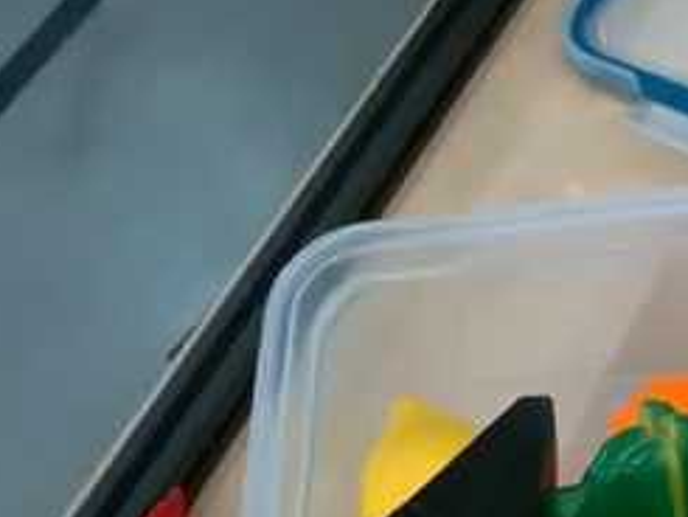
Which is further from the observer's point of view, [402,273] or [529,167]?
[529,167]

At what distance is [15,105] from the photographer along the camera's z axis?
5.718 ft

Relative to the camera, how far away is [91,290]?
1493 mm

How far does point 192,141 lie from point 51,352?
389mm

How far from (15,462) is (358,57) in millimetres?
790

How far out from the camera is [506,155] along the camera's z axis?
0.32 m

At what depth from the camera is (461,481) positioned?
78 mm

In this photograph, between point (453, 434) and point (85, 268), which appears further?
point (85, 268)

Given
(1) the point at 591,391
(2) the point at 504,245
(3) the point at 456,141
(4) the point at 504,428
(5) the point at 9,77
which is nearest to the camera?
(4) the point at 504,428

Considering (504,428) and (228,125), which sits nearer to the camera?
(504,428)

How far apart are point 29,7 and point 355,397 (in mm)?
1737

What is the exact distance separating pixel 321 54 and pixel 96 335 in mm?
569

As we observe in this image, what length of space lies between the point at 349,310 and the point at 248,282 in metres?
0.06

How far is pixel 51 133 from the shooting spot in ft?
5.51

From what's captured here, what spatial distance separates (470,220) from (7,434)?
1303 mm

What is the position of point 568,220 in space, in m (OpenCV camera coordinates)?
(0.058, -0.010, 0.229)

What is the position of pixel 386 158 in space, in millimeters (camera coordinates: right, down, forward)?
(16, -35, 326)

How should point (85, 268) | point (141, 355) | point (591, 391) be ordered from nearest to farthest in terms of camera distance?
point (591, 391)
point (141, 355)
point (85, 268)

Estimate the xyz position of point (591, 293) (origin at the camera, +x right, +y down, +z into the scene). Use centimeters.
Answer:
(8.0, 1.1, 28.8)

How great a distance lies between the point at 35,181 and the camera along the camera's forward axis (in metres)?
1.64

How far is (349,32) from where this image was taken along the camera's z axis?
5.211 feet

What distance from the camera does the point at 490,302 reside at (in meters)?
0.30

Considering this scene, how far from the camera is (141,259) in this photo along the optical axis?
149.0 cm
